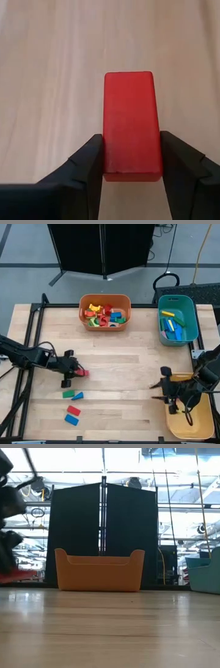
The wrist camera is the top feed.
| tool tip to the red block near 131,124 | 2 cm |
